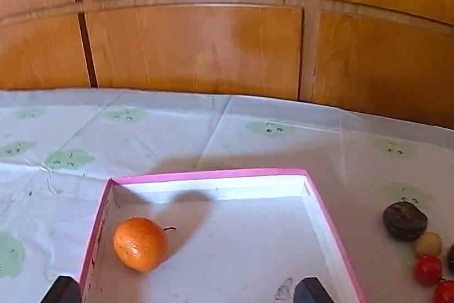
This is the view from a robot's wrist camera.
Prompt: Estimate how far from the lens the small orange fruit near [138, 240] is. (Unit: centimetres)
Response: 23.8 cm.

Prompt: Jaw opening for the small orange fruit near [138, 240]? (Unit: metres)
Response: 0.042 m.

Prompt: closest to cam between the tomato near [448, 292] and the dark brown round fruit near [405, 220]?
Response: The tomato.

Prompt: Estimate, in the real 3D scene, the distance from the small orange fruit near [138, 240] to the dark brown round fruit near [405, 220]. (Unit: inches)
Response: 9.3 in.

